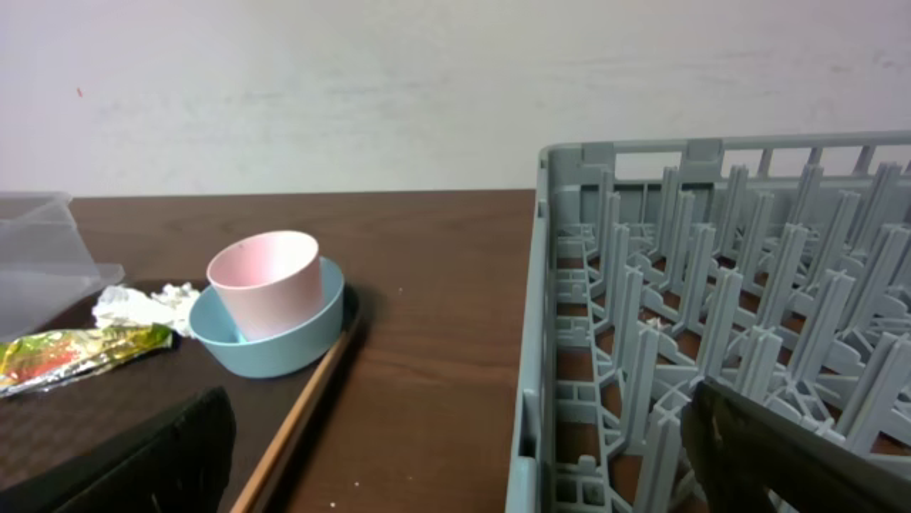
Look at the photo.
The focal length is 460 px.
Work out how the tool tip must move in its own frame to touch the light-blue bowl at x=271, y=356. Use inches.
5.0 left / 5.0 down / 7.5 forward
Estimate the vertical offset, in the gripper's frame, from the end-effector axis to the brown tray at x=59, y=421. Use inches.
6.8 down
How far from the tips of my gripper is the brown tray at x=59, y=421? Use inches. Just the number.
14.8
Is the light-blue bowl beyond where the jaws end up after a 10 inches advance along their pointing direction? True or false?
False
